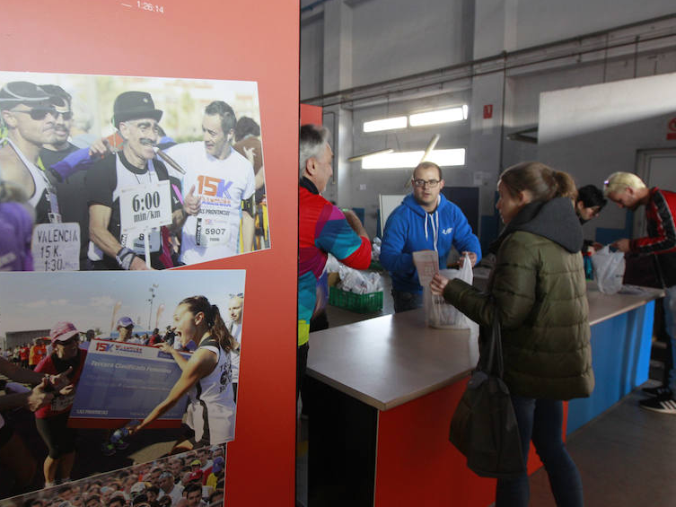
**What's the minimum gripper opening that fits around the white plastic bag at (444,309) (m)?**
Roughly 0.2m

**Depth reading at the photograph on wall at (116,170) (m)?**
Roughly 0.8m

